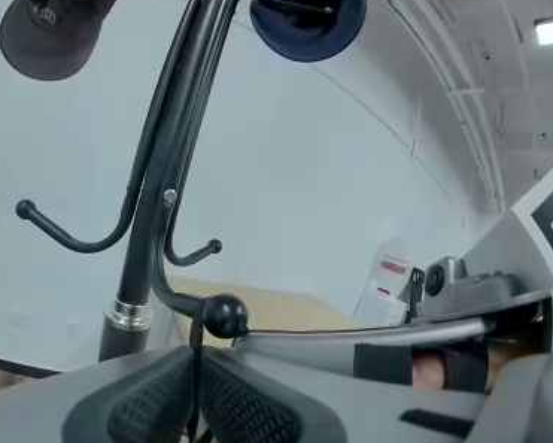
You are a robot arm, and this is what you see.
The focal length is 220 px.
Operator: Looking at this photo, what's the depth of the point at x=248, y=164 in centimeters?
Robot: 126
Operator: quick q: the point at x=365, y=261 under 110 centimetres from the cam?
Robot: no
Operator: dist the point at x=279, y=302 to the thin black strap near x=194, y=373 in centimeters?
Robot: 133
